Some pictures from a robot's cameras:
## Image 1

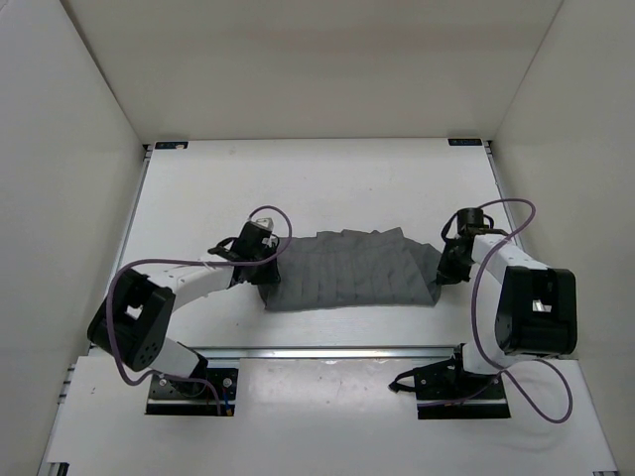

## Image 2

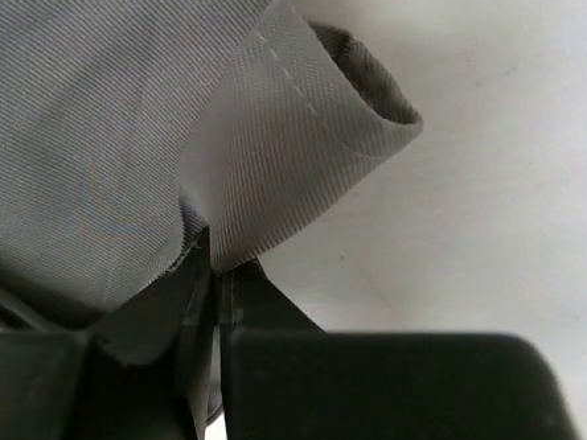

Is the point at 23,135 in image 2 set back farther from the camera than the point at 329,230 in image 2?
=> no
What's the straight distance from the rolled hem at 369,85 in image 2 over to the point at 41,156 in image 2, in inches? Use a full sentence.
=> The estimated distance from the point at 41,156 in image 2 to the rolled hem at 369,85 in image 2 is 3.4 in.
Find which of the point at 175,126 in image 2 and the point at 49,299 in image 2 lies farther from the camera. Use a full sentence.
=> Looking at the point at 175,126 in image 2 and the point at 49,299 in image 2, the one further back is the point at 49,299 in image 2.
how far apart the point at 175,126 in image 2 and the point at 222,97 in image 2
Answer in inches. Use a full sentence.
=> The point at 175,126 in image 2 and the point at 222,97 in image 2 sit about 0.6 in from each other.
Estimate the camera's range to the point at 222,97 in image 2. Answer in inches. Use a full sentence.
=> The point at 222,97 in image 2 has a depth from the camera of 4.6 in.
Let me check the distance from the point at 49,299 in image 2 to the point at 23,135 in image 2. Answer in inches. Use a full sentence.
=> Measured point to point, the point at 49,299 in image 2 and the point at 23,135 in image 2 are 2.4 in apart.
